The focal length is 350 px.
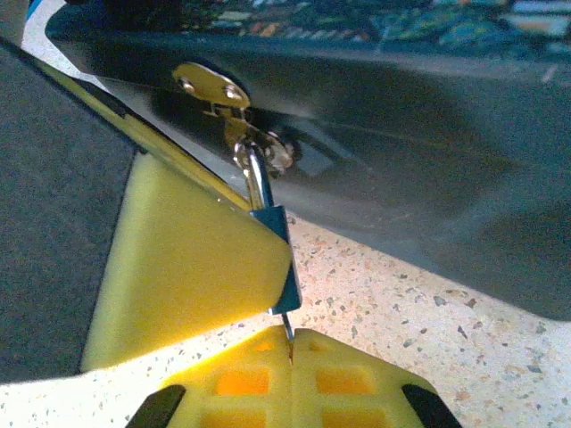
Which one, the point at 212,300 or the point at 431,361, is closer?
the point at 212,300

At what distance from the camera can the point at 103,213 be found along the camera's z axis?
0.159 feet

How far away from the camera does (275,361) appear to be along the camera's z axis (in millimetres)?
71

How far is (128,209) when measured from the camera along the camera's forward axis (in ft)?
0.163

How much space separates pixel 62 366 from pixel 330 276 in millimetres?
106

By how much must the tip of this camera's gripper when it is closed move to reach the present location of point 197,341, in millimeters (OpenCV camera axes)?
(-43, 24, 71)

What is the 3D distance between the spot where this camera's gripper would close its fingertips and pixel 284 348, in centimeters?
1.7

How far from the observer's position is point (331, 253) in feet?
0.482

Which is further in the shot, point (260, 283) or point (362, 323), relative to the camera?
point (362, 323)

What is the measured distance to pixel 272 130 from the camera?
3.30 inches

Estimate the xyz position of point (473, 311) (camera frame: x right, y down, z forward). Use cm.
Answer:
(6.2, 3.1, 11.6)

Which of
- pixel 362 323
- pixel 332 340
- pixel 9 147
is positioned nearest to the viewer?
pixel 9 147

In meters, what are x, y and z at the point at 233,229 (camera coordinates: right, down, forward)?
(-0.010, 0.002, 0.064)

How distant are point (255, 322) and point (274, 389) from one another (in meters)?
0.092

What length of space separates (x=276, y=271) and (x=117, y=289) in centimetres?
3.5

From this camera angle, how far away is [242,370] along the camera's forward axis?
0.071 meters

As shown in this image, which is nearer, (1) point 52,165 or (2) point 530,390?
(1) point 52,165

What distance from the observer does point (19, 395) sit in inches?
8.28

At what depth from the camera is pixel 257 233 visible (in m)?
0.070

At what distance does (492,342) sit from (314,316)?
6.3cm

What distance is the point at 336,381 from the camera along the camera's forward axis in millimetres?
72

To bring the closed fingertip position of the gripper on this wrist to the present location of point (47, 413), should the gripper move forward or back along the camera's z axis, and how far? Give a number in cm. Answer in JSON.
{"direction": "forward", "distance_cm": 10.0}

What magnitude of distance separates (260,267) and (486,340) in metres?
0.085

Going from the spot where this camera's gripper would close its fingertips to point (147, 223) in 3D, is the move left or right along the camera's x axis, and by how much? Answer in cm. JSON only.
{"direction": "left", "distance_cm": 2.2}

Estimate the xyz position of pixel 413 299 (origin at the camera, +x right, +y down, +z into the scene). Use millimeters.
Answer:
(46, 29, 126)

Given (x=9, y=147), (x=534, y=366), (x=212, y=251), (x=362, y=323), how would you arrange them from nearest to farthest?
(x=9, y=147)
(x=212, y=251)
(x=534, y=366)
(x=362, y=323)

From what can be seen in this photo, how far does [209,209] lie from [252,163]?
32 mm
